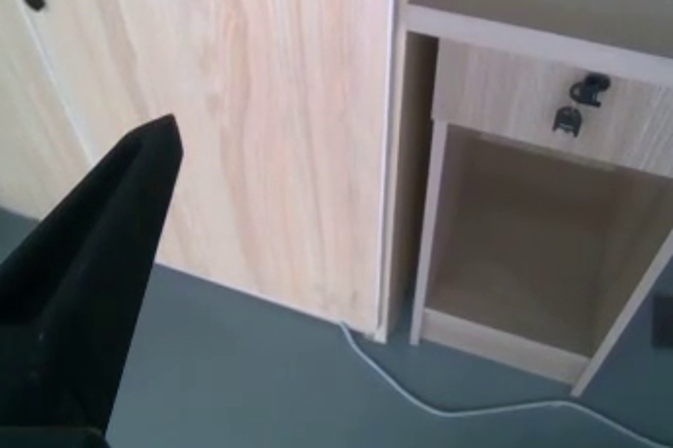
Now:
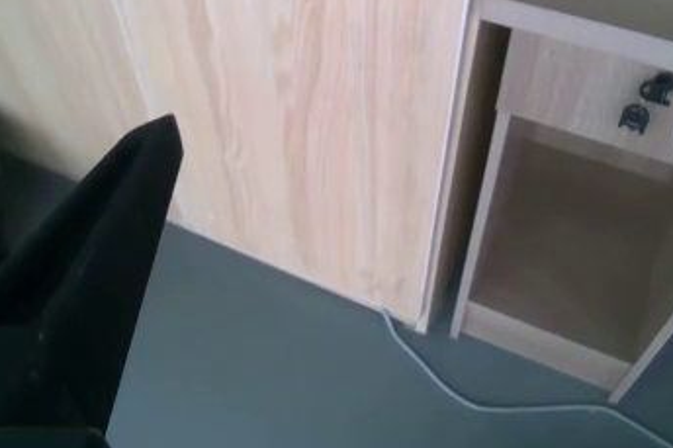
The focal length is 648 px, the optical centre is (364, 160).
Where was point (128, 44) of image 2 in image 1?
[50, 72]
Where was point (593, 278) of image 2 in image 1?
[548, 275]
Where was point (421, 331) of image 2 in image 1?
[380, 341]
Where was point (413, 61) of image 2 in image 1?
[344, 76]
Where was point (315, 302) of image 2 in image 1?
[272, 320]
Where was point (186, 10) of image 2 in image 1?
[107, 36]
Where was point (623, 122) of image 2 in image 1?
[557, 125]
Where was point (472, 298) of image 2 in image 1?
[428, 305]
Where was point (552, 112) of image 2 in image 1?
[488, 119]
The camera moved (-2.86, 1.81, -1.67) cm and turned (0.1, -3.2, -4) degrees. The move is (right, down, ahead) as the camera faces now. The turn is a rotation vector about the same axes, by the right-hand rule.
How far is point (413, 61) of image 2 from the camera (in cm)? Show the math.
In image 1: (344, 76)
Lens distortion: small
With the camera's turn undone = (344, 76) rotated by (-0.1, 3.2, 4) degrees = (386, 77)
Shift in x = 386 - 413 = -27 px
Pixels from centre = 386 - 364 = 22 px
Depth = (focal length * move right - pixels from centre * move ahead) / shift = (648 * (-2.86) - 22 * (-1.67)) / (-27) = (-1853.28 - (-36.74)) / (-27) = -1816.54 / (-27) = 67.3 cm
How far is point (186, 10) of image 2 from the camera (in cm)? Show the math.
In image 1: (107, 36)
Lens distortion: small
With the camera's turn undone = (107, 36) rotated by (-0.1, 3.2, 4) degrees = (157, 24)
Shift in x = 157 - 186 = -29 px
Pixels from centre = 157 - 364 = -207 px
Depth = (focal length * move right - pixels from centre * move ahead) / shift = (648 * (-2.86) - (-207) * (-1.67)) / (-29) = (-1853.28 - 345.69) / (-29) = -2198.97 / (-29) = 75.8 cm
